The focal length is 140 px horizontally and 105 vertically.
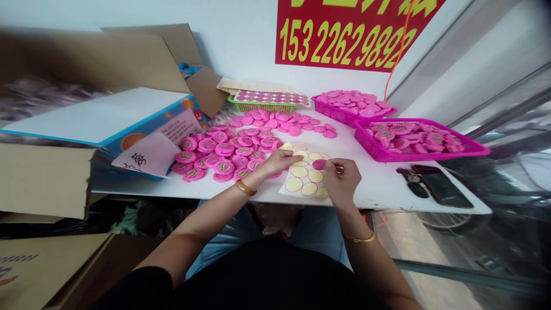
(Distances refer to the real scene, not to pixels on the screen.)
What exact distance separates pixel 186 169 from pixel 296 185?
13.05 inches

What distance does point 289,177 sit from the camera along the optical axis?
0.29 meters

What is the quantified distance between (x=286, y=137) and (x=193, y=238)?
18.82 inches

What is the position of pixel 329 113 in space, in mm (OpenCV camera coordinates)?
(260, -279, 697)

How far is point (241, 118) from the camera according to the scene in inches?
24.95

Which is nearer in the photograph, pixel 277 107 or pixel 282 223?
pixel 277 107

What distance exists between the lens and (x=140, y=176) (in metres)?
0.38

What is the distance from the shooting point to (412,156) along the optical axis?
40.5 cm

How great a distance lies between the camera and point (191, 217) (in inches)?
10.00

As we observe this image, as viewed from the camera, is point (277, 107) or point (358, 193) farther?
point (277, 107)

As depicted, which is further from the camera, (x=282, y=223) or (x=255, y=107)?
(x=282, y=223)

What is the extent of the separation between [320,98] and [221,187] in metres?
0.68

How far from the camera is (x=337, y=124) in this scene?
66.1 centimetres

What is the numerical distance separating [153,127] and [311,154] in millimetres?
402

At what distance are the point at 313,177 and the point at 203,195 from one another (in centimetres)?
29.2

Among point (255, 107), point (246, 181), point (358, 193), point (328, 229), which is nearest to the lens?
point (246, 181)

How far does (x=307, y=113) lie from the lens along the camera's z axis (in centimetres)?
74.5

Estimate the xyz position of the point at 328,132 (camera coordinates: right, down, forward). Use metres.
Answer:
(0.216, -0.123, 0.588)

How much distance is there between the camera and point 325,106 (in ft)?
2.22

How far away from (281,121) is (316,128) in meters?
0.17

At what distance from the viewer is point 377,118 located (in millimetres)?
556

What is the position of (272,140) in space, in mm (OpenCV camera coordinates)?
(-24, -67, 492)

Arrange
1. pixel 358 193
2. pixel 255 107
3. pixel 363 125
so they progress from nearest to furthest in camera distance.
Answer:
pixel 358 193 < pixel 363 125 < pixel 255 107
